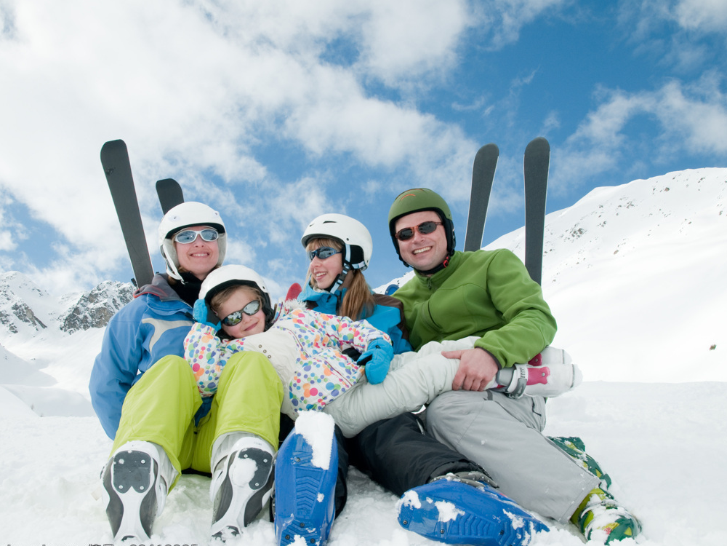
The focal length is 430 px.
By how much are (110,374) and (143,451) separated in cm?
125

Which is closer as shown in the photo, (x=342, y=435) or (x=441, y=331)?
(x=342, y=435)

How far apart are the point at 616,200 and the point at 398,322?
6515cm

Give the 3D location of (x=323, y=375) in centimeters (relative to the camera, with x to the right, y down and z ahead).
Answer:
(-21, 52, 217)

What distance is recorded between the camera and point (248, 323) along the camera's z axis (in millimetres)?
2520

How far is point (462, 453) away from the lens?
79.9 inches

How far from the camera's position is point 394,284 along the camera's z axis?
3687 millimetres

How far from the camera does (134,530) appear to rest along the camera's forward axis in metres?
1.38

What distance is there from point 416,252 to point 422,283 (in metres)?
0.30

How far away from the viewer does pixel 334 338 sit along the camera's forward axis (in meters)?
2.60

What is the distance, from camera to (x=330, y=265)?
125 inches

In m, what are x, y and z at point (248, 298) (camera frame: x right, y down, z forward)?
(-0.70, 0.15, 2.55)

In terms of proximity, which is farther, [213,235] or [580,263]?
[580,263]

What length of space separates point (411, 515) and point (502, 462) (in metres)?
0.60

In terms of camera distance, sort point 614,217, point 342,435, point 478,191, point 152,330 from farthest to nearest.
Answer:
point 614,217 → point 478,191 → point 152,330 → point 342,435

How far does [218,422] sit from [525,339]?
1627 mm

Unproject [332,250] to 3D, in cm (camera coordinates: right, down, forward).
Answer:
(-24, -17, 322)

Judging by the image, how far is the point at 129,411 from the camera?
5.43 feet

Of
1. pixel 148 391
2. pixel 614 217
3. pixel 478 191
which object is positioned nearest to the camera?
pixel 148 391

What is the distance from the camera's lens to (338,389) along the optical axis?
2.15 meters

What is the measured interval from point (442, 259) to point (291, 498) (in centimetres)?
216

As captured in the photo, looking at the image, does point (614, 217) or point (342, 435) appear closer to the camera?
point (342, 435)

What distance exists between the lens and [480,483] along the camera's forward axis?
1.54 meters
